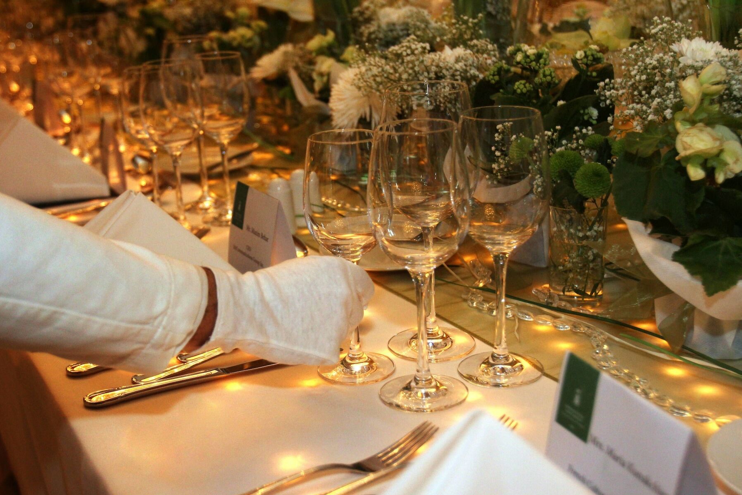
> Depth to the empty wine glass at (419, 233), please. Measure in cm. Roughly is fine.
77 cm
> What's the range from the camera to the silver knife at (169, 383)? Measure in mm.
863 mm
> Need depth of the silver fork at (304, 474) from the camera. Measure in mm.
720 mm
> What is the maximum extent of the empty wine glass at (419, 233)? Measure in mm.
185 mm
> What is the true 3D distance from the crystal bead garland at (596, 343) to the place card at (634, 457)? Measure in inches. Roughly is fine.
11 in
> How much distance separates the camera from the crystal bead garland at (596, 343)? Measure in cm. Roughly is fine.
88 cm
